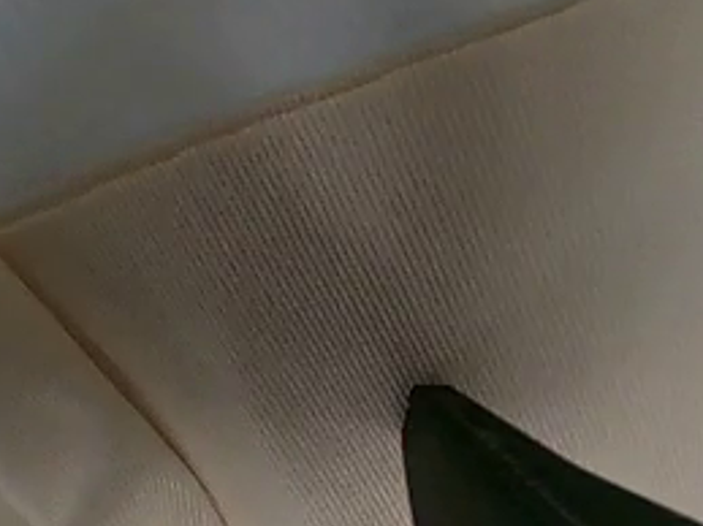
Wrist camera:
> Tell me how much more distant the spot at pixel x=419, y=464 is than the spot at pixel x=484, y=93. Roughly is fine. Spell it out.
twenty millimetres
> Who is nearer to the camera, the spot at pixel x=213, y=155 or the spot at pixel x=652, y=421?
the spot at pixel x=213, y=155
> Compute the depth of the spot at pixel x=134, y=6 in camera coordinates. Roughly is fine. Spell it out.
one hundred nineteen millimetres
> depth of the spot at pixel x=362, y=126
Roughly is fine. Spell it out.
one hundred twenty-nine millimetres
> What distance separates the spot at pixel x=419, y=464 from the spot at pixel x=134, y=6? Roughly is fine. Spell it out.
seventy-one millimetres
> How far is the spot at pixel x=362, y=31 from me, looking through this camera? Roughly is fine. Spell it out.
one hundred twenty-one millimetres
> How far apart, point to point, are the spot at pixel x=213, y=155 and the spot at pixel x=362, y=31? Roughly is fine. Spell it out.
twenty-five millimetres
